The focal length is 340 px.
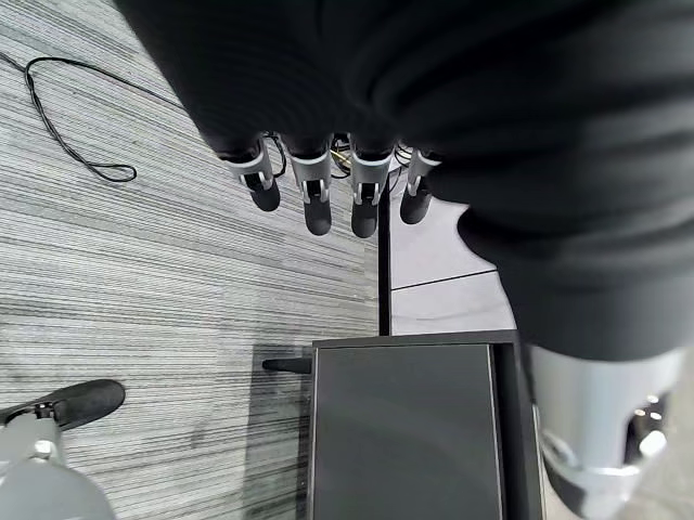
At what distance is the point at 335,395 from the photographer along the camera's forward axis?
23.88 inches

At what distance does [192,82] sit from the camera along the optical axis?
0.075 metres

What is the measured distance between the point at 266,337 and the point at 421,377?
48.0 cm

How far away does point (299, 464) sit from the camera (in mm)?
877

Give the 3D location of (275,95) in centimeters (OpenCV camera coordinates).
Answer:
(-1.7, -4.0, 7.4)

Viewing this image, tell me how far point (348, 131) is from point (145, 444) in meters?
0.769

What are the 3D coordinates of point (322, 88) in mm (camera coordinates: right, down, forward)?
(-7, -39, 70)

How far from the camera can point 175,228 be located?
0.729m

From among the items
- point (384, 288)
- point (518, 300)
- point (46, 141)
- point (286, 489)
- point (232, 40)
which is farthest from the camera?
point (384, 288)

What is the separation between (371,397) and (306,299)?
45.2cm

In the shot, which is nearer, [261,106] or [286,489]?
[261,106]

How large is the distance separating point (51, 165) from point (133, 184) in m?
0.127

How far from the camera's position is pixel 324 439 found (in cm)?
60.9

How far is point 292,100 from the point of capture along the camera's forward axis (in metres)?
0.075

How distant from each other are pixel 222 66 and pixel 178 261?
2.439ft

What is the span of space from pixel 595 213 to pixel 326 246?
3.219 feet

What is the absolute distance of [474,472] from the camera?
0.417 m

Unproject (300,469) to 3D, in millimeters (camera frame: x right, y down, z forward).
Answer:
(-138, 491, 875)

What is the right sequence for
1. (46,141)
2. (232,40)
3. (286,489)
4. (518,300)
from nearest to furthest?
1. (232,40)
2. (518,300)
3. (46,141)
4. (286,489)

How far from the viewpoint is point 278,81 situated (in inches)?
2.75

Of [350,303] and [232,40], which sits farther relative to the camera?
[350,303]

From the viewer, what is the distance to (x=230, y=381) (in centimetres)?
77.3
